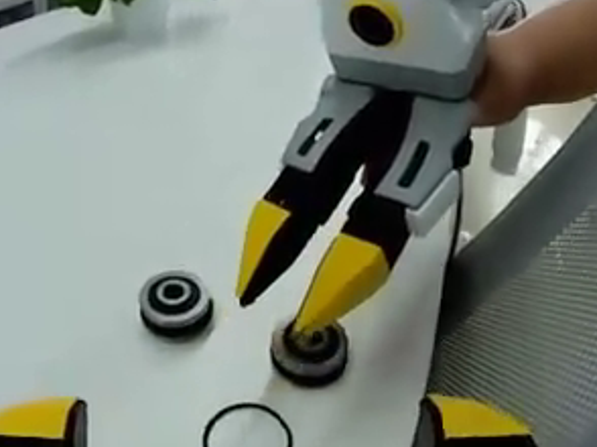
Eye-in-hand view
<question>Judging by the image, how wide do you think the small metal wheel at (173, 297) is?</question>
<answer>1.6 inches</answer>
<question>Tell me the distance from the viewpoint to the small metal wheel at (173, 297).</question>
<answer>9.5 inches</answer>
